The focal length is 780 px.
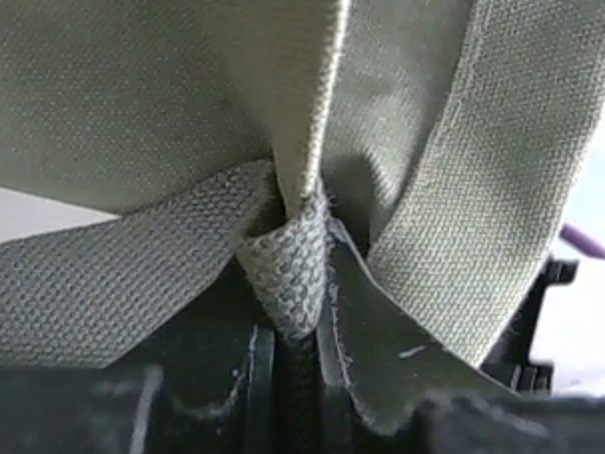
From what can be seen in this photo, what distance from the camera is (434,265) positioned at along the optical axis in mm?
142

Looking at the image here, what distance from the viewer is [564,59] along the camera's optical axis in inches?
5.57

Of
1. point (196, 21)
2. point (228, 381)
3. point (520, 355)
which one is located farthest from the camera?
point (520, 355)

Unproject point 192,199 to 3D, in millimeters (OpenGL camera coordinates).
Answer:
(-19, 5, -135)

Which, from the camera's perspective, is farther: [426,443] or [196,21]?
[196,21]

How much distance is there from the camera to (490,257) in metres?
0.144

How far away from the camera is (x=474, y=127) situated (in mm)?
145

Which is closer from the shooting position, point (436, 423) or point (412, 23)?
point (436, 423)

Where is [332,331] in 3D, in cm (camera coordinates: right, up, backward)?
(0.3, -1.2, -9.4)

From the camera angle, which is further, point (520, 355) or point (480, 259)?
point (520, 355)

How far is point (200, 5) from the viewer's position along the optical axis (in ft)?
0.409

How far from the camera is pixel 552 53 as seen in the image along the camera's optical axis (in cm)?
14.2

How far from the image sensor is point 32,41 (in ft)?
0.456

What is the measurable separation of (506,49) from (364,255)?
0.047m

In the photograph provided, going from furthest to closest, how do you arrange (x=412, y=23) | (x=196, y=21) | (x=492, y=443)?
(x=412, y=23), (x=196, y=21), (x=492, y=443)

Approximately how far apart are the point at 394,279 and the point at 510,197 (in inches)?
1.05

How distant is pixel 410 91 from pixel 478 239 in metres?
0.030

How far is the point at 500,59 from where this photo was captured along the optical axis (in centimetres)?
14.5

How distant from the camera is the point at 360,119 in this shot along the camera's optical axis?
145mm

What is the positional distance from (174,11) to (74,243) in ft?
0.139

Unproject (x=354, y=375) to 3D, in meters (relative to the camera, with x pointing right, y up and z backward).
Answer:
(0.005, -0.014, -0.079)

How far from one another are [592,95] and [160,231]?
8.0cm

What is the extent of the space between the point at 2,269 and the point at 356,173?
0.063 m
